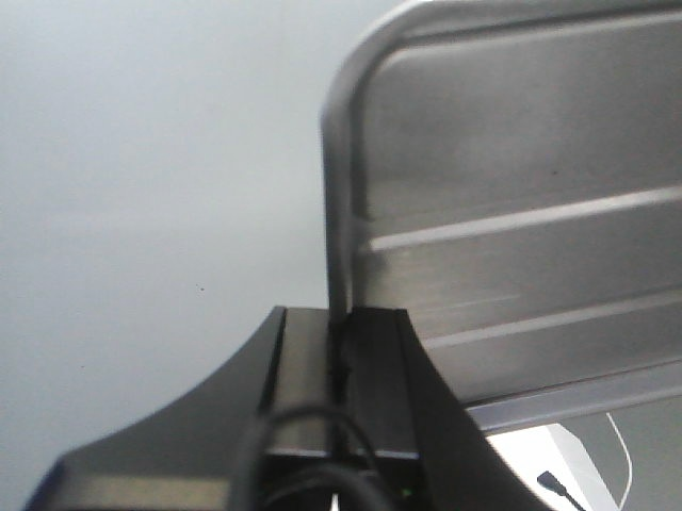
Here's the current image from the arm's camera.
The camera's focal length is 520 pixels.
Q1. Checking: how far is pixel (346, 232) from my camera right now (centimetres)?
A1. About 11.6 centimetres from the camera.

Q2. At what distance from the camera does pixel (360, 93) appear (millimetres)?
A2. 101 millimetres or so.

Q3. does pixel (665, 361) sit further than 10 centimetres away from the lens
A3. yes

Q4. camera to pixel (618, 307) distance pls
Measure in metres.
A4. 0.163 metres or so.

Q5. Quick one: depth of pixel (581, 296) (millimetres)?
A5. Depth: 160 millimetres.

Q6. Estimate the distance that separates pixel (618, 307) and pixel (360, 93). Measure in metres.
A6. My estimate is 0.114 metres.

